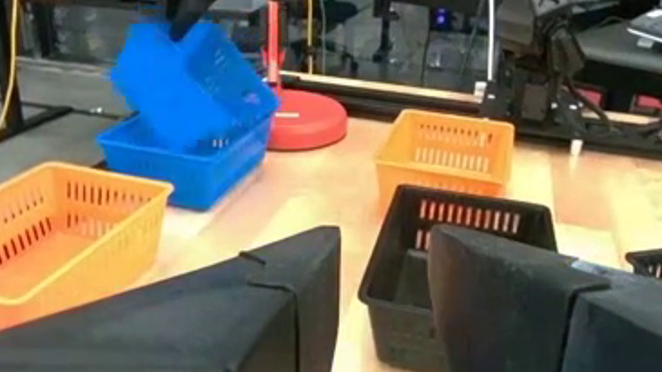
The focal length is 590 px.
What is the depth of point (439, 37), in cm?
301.3
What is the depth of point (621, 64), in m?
0.846
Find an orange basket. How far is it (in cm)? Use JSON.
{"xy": [44, 245], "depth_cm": 45.3}
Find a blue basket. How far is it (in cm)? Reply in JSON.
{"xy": [196, 93], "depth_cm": 53.2}
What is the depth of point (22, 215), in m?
0.437
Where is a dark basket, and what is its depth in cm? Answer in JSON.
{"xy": [394, 285], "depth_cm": 41.1}
